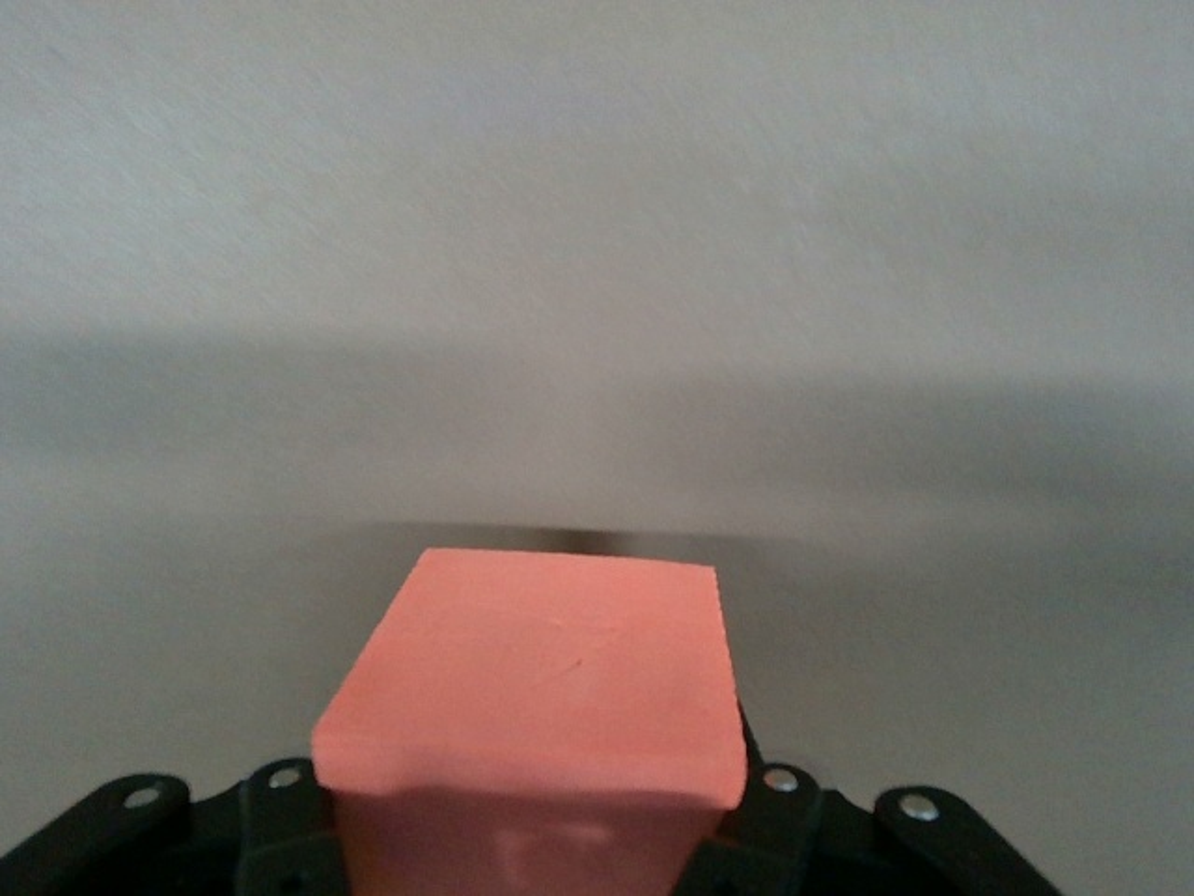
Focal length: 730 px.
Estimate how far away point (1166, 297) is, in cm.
18.6
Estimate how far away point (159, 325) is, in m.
0.180
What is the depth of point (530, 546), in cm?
19.6
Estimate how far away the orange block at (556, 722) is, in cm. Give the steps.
Physical size: about 6.1 cm
Edge pixels: (319, 722), (739, 722)
Apparent size = 739 - 319 = 420 px
Depth = focal length * physical size / apparent size = 730 * 6.1 / 420 = 10.6 cm
